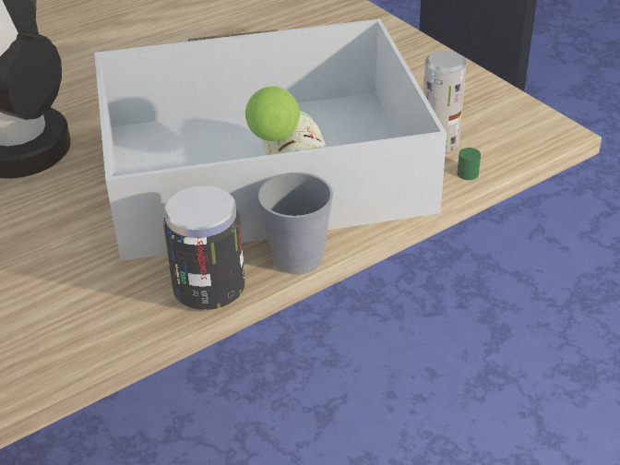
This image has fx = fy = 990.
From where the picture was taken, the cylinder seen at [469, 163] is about 4 feet away.
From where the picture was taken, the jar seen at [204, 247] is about 3 feet away.
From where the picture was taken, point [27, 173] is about 4 feet away.
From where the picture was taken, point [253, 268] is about 4 feet away.
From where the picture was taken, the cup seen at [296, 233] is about 4 feet away.
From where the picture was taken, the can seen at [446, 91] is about 4 feet away.
